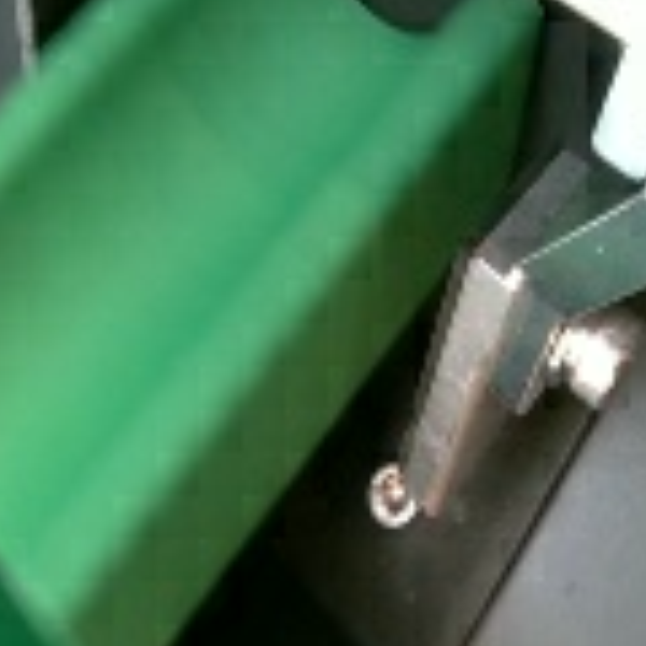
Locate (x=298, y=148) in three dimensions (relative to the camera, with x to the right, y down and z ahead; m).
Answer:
(-0.005, -0.023, 0.150)

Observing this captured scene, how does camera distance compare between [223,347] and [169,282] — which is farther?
[169,282]

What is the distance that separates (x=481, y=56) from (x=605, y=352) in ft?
0.13

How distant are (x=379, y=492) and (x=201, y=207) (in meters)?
0.06

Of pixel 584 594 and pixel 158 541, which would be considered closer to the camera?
pixel 158 541

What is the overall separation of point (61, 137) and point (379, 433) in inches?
3.03

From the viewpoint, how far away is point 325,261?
119mm

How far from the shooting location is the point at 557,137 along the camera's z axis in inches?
6.05

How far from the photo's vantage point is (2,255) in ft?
0.42

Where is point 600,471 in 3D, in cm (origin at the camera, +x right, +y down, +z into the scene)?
(5.0, 2.1, 16.3)

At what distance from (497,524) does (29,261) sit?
0.305ft

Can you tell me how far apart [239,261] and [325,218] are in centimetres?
2.4

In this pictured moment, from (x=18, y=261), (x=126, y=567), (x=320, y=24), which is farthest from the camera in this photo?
(x=320, y=24)

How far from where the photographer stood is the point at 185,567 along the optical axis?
0.12 m

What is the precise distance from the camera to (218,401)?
110 mm

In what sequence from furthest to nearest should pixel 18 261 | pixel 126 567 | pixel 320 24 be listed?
pixel 320 24 → pixel 18 261 → pixel 126 567

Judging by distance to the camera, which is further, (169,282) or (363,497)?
(363,497)

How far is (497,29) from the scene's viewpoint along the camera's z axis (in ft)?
0.44

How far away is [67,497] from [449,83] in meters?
0.07

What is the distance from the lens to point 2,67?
0.744 ft

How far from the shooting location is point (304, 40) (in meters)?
0.16

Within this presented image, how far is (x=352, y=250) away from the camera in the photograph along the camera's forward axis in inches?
4.77

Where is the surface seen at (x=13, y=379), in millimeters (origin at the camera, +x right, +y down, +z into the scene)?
(-49, 7, 128)
